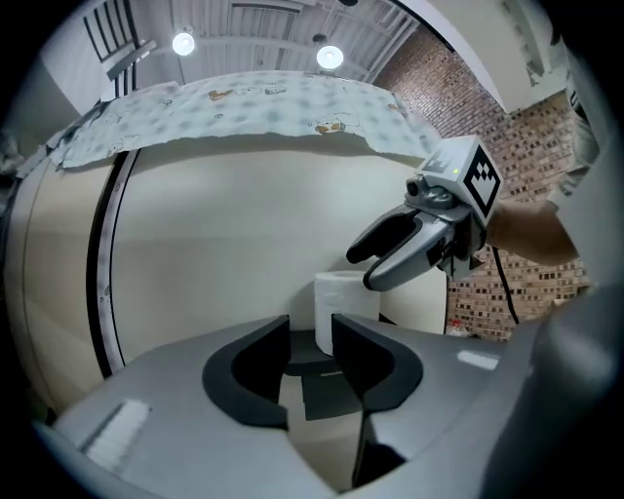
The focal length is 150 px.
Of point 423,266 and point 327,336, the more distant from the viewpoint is point 327,336.
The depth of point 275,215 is 26.3cm.
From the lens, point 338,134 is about 28.3cm away.
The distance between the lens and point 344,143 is 30.6cm.
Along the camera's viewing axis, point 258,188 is 26.6cm out.
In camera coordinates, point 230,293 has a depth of 23.4cm.
